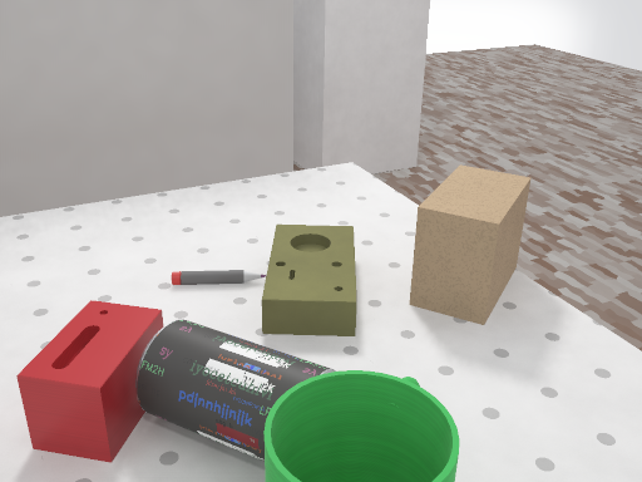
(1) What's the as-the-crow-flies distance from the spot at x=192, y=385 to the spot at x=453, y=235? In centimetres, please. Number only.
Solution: 25.1
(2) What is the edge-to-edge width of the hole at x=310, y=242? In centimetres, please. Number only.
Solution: 3.8
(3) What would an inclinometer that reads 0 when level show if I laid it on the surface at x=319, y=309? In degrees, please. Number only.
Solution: 90
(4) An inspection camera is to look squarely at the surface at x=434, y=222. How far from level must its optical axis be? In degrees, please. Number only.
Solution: 0
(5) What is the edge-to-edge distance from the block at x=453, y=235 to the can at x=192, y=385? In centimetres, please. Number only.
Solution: 17.3
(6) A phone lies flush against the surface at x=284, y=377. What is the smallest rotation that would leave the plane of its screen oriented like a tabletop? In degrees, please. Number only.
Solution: 13
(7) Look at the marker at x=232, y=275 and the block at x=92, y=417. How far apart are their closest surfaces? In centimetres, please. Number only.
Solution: 12.2
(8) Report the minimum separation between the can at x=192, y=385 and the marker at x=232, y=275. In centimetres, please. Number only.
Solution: 13.7
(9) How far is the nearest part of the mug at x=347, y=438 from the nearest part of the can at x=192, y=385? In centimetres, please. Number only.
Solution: 1.6
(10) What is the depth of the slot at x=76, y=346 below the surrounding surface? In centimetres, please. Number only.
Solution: 1.0
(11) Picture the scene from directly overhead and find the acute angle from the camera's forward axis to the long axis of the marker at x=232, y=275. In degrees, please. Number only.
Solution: 85
